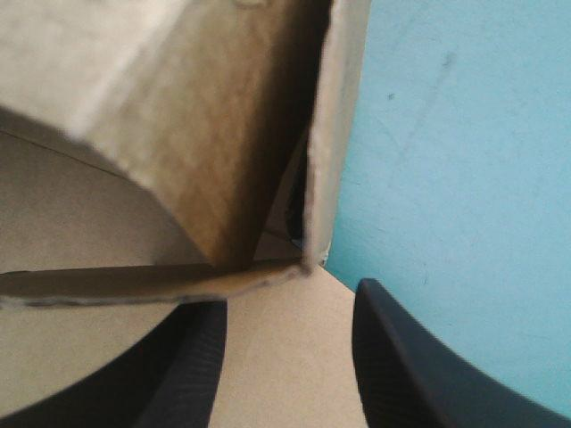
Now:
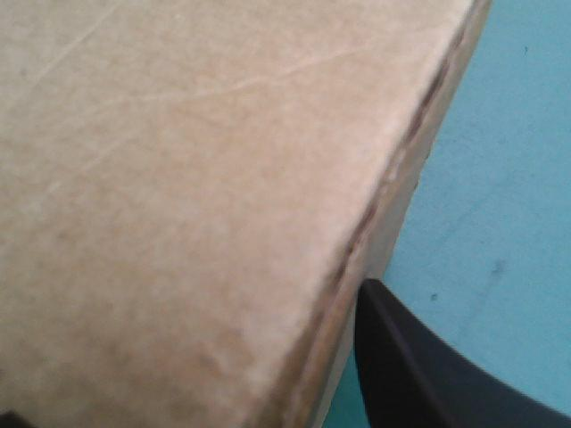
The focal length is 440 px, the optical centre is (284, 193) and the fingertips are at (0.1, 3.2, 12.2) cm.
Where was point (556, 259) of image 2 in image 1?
[501, 45]
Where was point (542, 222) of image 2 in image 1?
[487, 11]
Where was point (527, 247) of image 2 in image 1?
[474, 37]
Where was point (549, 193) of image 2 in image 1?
out of view
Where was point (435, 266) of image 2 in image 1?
[390, 68]
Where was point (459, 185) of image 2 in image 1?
out of view
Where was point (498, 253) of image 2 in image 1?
[447, 47]
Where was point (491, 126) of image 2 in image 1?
out of view
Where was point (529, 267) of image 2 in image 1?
[476, 55]
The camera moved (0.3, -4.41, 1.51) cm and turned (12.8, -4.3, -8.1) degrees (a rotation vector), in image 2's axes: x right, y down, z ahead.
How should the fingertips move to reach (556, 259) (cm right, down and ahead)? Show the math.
In image 1: (501, 45)
Lens distortion: small
With the camera's turn undone = (501, 45) rotated by (-12.8, 4.3, 8.1) degrees = (546, 178)
Disparity in y = 178 − 259 = -81 px
Pixels from centre = 178 − 193 = -15 px
Depth = (focal length × move down − pixels from centre × move ahead) ÷ disparity = (440 × (-4.41) − (-15) × 1.51) ÷ (-81) = (-1940.4 − (-22.65)) ÷ (-81) = -1917.75 ÷ (-81) = 23.7 cm
Right of the camera ≈ 14.5 cm
Down from the camera ≈ 3.6 cm
Offset = (right, down, depth) − fingertips = (14.5, 3.6, 23.7) − (0.1, 3.2, 12.2) = (14.4, 0.4, 11.5) cm
Between the fingers? no
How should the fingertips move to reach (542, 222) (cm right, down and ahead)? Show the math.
In image 1: (487, 11)
Lens distortion: small
With the camera's turn undone = (487, 11) rotated by (-12.8, 4.3, 8.1) degrees = (532, 144)
Disparity in y = 144 − 222 = -78 px
Pixels from centre = 144 − 193 = -49 px
Depth = (focal length × move down − pixels from centre × move ahead) ÷ disparity = (440 × (-4.41) − (-49) × 1.51) ÷ (-78) = (-1940.4 − (-73.99)) ÷ (-78) = -1866.41 ÷ (-78) = 23.9 cm
Right of the camera ≈ 13.8 cm
Down from the camera ≈ 1.6 cm
Offset = (right, down, depth) − fingertips = (13.8, 1.6, 23.9) − (0.1, 3.2, 12.2) = (13.7, -1.6, 11.7) cm
Between the fingers? no
